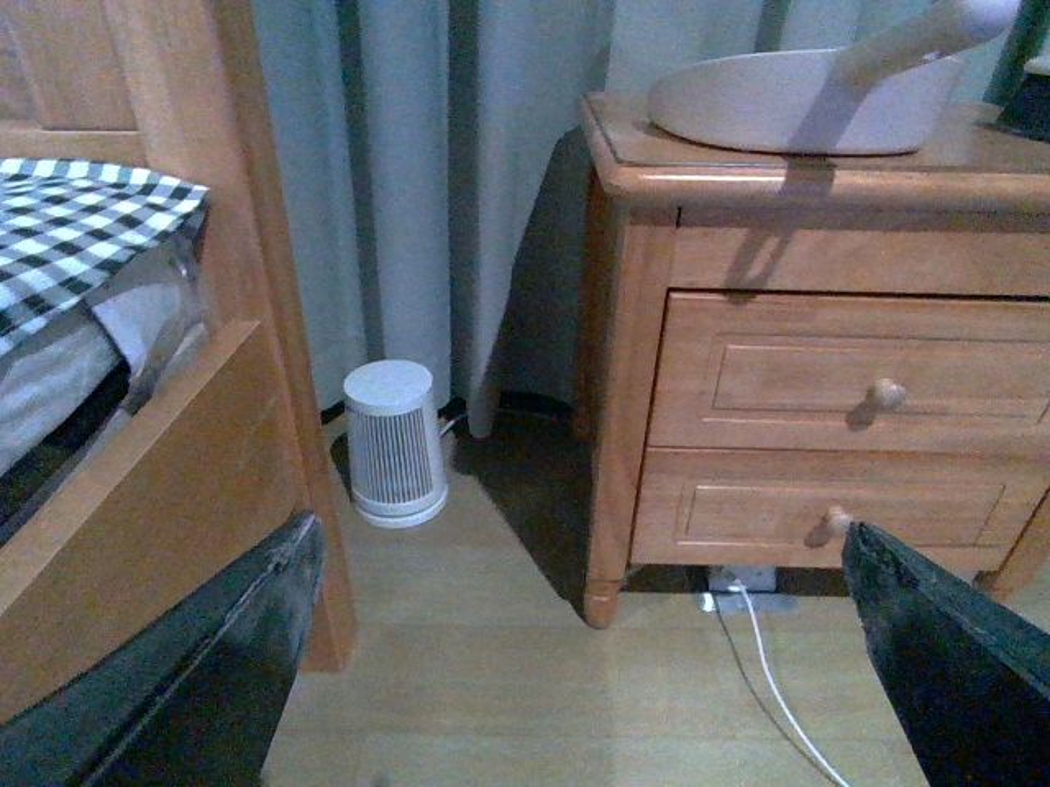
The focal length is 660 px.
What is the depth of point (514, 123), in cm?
73.1
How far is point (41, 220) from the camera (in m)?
0.334
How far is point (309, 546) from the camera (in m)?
0.094
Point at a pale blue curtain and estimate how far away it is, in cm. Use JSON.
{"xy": [427, 181], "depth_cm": 76.3}
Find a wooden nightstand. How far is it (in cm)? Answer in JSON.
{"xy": [819, 377], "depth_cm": 51.7}
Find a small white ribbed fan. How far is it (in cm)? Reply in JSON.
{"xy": [394, 445], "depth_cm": 81.1}
